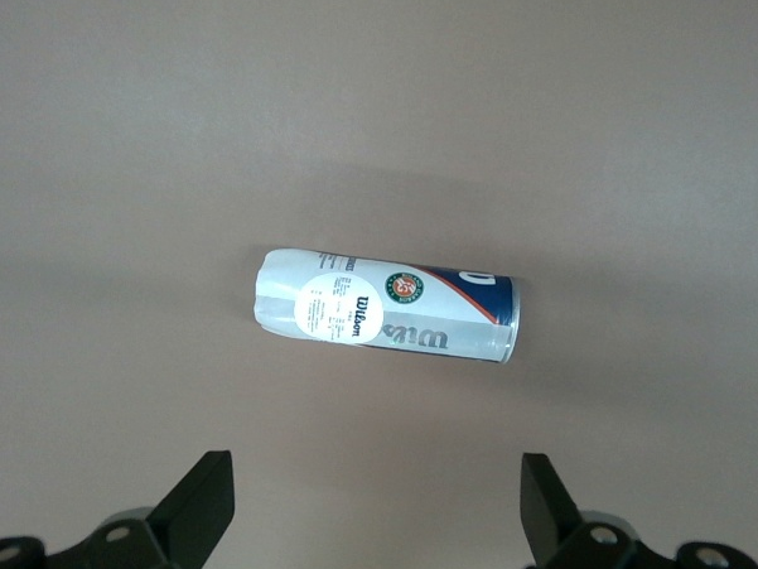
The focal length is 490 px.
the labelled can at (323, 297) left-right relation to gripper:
Left
